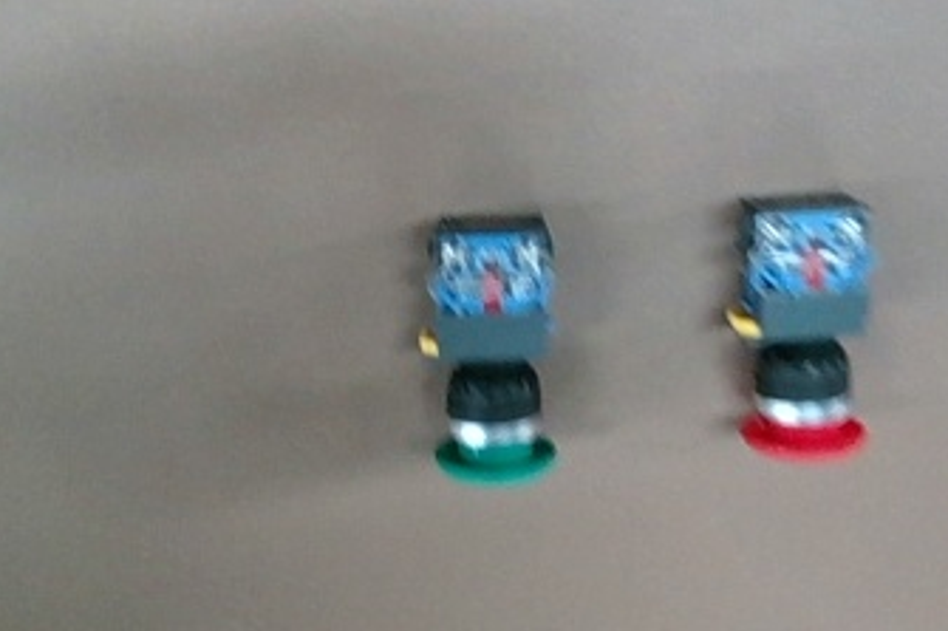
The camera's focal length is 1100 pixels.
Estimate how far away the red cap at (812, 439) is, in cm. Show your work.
Real span ~ 3.5 cm
Opposite edges: (745, 437), (864, 441)
Span in the image = sqrt((864 - 745)**2 + (441 - 437)**2) = 119 px
Distance = focal length * real span / span in the image = 1100 * 3.5 / 119 = 32.4 cm
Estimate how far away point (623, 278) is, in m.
0.340
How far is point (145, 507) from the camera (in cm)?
35.8
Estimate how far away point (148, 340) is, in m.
0.341
